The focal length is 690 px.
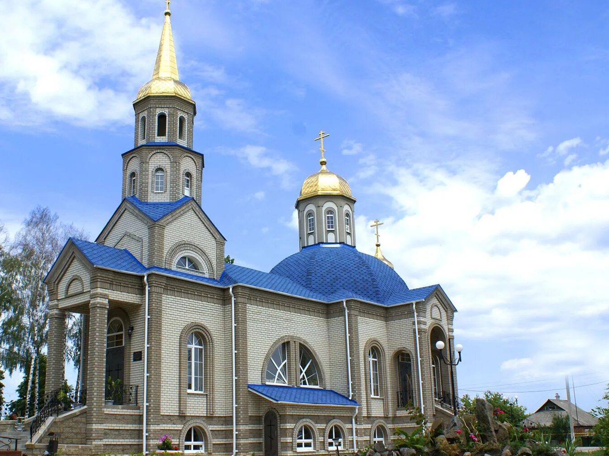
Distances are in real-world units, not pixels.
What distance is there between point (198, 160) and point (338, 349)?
884cm

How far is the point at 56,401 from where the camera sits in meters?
19.0

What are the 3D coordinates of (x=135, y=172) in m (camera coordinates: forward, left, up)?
(24.32, 5.99, 1.96)

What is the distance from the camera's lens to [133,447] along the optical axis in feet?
62.2

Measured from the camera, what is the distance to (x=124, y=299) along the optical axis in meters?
20.1

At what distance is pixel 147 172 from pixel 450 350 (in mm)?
14276

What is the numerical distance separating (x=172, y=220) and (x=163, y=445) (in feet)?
23.6

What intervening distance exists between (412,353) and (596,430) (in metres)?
12.7

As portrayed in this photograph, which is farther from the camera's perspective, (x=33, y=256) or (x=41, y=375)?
(x=41, y=375)

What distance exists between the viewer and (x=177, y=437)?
2002cm

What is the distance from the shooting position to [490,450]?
491 inches

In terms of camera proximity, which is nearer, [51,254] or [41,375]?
[51,254]

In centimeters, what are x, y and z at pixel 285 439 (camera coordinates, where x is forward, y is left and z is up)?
(2177, 60, -668)

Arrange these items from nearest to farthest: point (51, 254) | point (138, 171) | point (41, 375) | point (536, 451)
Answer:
point (536, 451)
point (138, 171)
point (51, 254)
point (41, 375)

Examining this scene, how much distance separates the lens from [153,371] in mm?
19762

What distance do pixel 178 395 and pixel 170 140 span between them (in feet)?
29.6

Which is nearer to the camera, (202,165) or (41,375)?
(202,165)

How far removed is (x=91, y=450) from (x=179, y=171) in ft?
33.2

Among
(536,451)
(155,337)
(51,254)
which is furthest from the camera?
(51,254)

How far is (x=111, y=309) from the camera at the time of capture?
70.6 ft

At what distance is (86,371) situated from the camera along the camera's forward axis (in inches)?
857

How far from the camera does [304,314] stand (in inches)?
1017

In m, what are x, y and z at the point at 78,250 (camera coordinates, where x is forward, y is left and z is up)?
(20.23, 6.71, -0.66)
